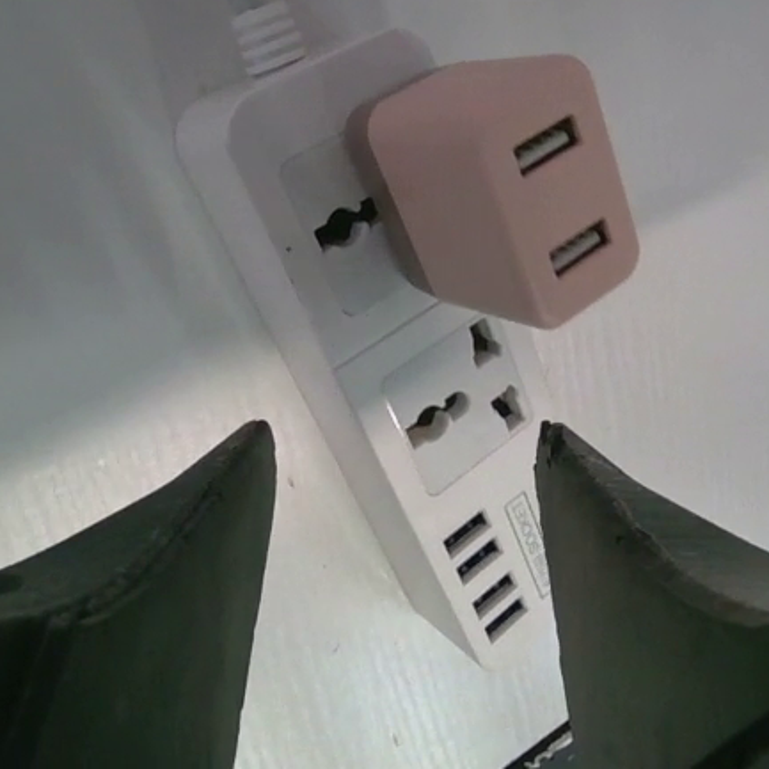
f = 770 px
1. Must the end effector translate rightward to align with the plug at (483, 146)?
Yes.
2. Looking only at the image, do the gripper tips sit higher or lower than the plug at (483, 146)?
Lower.
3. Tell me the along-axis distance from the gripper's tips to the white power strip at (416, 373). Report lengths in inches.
0.8
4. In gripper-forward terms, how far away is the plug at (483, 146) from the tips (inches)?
0.5
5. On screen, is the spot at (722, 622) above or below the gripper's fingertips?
Below.
